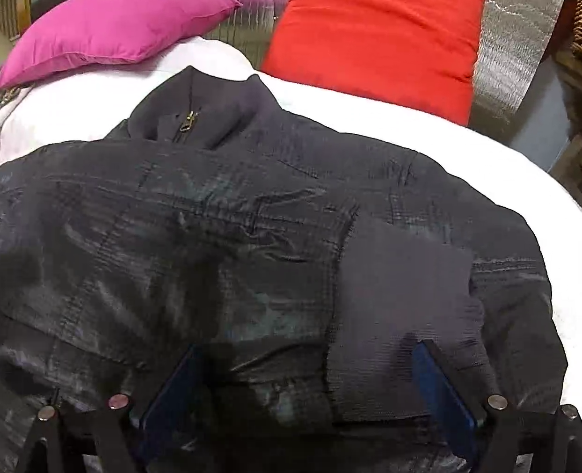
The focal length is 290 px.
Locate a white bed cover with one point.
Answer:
(580,230)

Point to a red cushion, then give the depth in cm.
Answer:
(375, 25), 39.3 cm

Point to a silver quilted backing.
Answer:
[515,6]

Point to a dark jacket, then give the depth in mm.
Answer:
(224, 230), 130 mm

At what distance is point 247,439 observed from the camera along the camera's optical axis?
8.5 centimetres

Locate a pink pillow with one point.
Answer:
(112,25)

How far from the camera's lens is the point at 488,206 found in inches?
7.18

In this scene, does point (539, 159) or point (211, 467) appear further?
point (539, 159)

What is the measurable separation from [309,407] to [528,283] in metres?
0.14

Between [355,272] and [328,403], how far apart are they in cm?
5.6

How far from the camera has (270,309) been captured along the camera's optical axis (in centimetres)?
10.7

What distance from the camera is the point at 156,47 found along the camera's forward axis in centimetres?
27.5

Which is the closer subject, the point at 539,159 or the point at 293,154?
the point at 293,154

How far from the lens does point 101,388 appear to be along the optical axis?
0.257 ft

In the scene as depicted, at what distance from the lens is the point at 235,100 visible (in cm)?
26.1

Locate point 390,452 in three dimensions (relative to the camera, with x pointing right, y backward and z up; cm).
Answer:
(3.7, -8.1, -8.0)

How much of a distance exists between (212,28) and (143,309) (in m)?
0.55

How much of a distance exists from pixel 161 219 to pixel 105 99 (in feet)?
0.95

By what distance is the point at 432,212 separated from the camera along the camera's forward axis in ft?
0.58

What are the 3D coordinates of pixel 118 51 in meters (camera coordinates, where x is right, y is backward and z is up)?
(-0.199, -0.236, 0.218)

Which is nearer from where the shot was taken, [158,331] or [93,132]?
[158,331]

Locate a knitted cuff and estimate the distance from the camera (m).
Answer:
[397, 314], 0.108 m

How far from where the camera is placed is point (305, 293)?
11.2 centimetres
